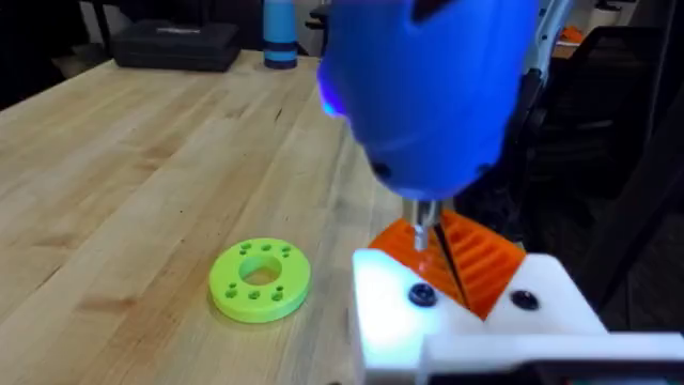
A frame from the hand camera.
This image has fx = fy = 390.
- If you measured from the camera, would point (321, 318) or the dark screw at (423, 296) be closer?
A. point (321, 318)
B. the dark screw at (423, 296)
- B. the dark screw at (423, 296)
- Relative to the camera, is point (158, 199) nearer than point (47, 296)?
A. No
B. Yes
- A. No
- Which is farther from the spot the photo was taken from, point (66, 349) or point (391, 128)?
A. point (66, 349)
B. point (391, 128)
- A. point (66, 349)
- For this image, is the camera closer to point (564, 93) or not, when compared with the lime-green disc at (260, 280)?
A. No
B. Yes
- A. No
